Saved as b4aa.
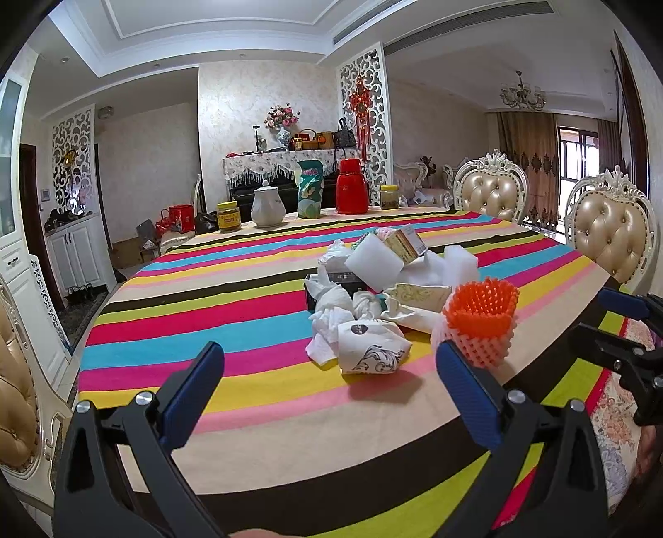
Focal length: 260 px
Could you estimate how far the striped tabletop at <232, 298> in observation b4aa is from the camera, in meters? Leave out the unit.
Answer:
0.40
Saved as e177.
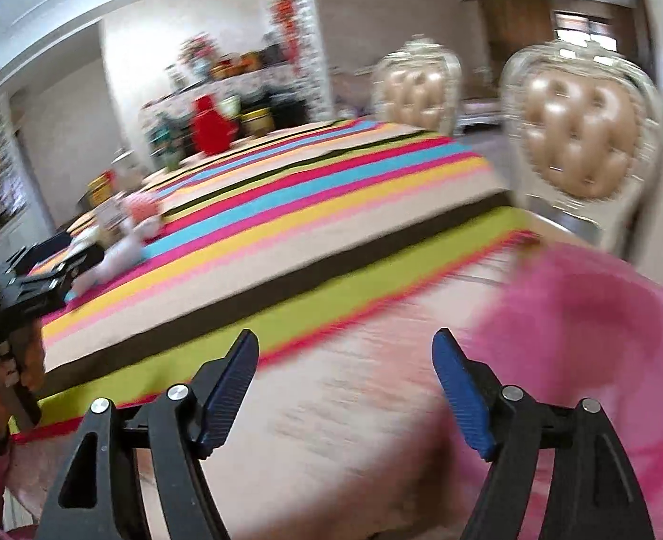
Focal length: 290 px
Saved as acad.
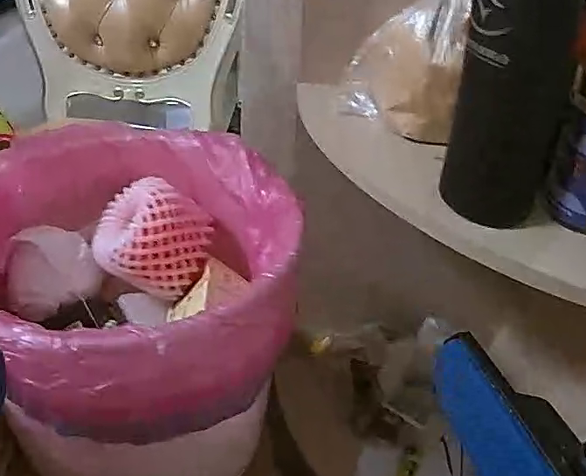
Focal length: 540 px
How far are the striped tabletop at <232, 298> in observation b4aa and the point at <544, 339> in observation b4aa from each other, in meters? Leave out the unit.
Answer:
0.47
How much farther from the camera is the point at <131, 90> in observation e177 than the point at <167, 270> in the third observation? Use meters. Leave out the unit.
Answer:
1.61
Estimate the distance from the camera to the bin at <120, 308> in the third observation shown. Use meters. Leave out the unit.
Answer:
0.36
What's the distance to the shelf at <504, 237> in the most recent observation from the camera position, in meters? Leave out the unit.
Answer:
0.30
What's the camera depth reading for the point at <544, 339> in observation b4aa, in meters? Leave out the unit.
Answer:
0.23
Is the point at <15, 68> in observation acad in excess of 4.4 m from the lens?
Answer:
no
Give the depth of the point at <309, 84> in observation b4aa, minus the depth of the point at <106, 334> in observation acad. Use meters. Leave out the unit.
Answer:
2.39
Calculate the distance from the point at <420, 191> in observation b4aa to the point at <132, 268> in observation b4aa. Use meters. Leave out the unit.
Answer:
4.46
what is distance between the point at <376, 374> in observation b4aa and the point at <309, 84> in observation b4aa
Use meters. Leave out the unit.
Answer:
3.48
